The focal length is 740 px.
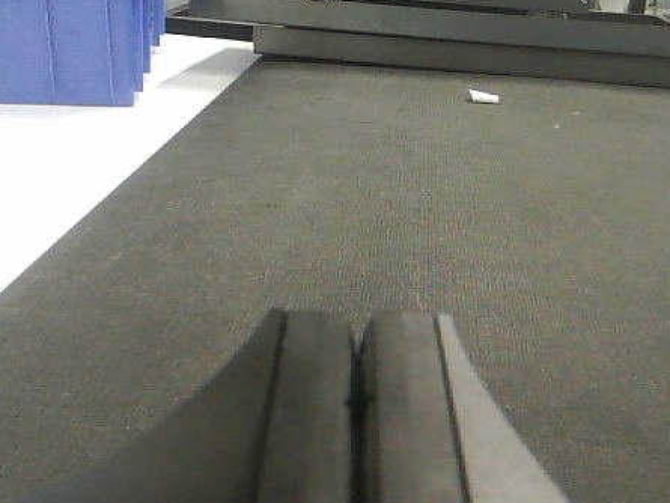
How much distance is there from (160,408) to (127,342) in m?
0.06

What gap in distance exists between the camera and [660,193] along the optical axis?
61.3 centimetres

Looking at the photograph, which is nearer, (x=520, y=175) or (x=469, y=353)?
(x=469, y=353)

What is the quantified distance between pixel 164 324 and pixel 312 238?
13.5 centimetres

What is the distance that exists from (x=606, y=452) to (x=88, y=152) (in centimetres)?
58.7

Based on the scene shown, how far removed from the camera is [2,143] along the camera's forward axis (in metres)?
0.76

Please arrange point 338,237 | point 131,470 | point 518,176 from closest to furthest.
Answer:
point 131,470, point 338,237, point 518,176

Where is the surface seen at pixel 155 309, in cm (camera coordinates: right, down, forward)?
(-9.6, 3.1, 40.3)

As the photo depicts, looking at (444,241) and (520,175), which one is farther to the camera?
(520,175)

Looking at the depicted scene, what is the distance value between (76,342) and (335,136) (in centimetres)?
39.0

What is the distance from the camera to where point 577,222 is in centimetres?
54.6

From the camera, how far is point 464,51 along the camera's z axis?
3.204ft

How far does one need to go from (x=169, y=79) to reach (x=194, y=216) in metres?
0.57

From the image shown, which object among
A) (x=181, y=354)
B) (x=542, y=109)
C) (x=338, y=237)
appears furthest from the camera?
(x=542, y=109)

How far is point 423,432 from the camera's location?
88mm

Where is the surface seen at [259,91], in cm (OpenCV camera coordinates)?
(-8.8, -18.7, 85.6)

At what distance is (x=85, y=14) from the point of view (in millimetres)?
836

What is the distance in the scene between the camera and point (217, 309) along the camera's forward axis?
406 millimetres

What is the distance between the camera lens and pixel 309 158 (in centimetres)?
64.7

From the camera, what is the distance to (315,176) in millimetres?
603

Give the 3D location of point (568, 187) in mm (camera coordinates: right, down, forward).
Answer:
(193, -53, 611)

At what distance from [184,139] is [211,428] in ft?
2.05

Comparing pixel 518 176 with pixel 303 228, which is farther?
pixel 518 176
